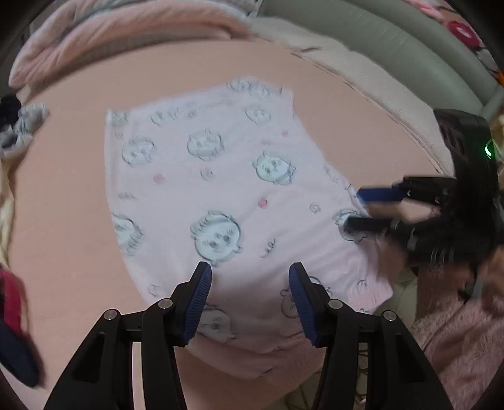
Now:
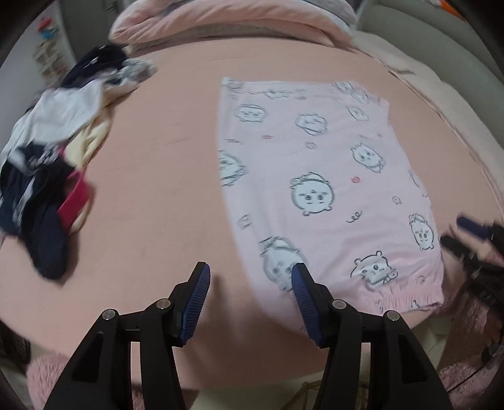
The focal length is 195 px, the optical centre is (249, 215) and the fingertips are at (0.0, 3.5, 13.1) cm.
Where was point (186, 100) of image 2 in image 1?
[75, 152]
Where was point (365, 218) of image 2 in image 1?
[281, 245]
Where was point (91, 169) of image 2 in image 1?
[13, 259]
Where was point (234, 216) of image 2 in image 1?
[144, 286]
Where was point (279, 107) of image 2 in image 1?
[168, 133]
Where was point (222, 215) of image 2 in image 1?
[134, 287]
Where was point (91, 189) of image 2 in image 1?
[19, 283]
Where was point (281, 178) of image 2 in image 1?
[181, 228]
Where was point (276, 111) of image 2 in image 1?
[165, 140]
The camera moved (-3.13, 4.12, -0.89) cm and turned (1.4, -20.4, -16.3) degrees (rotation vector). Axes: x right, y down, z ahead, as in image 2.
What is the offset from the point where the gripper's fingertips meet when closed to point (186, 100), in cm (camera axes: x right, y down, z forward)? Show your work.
Match in image 1: (75, 152)
Lens distortion: too large to triangulate
Depth ≈ 24.4 cm
Right of the camera ≈ -9.4 cm
Down from the camera ≈ -17.3 cm
Offset = (right, down, depth) − fingertips = (-9.4, -17.3, 24.4) − (0.0, 3.5, 13.1) = (-9.4, -20.8, 11.3) cm
Between the fingers? no
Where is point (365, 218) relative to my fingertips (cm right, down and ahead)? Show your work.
Match in image 1: (281, 245)
Lens distortion: large, but it has little effect on this depth
With the camera's turn undone = (281, 245) rotated by (-1.4, 20.4, 16.3) degrees = (347, 274)
Parallax in y = 274 − 218 = 56 px
Pixels from centre = 274 − 215 = 59 px
Depth = (focal length × move down − pixels from centre × move ahead) / parallax = (195 × 4.12 − 59 × (-0.89)) / 56 = (803.4 − (-52.51)) / 56 = 855.91 / 56 = 15.3 cm
Right of the camera ≈ 10.4 cm
Down from the camera ≈ 0.2 cm
Offset = (right, down, depth) − fingertips = (10.4, 0.2, 15.3) − (0.0, 3.5, 13.1) = (10.4, -3.3, 2.2) cm
Between the fingers? no
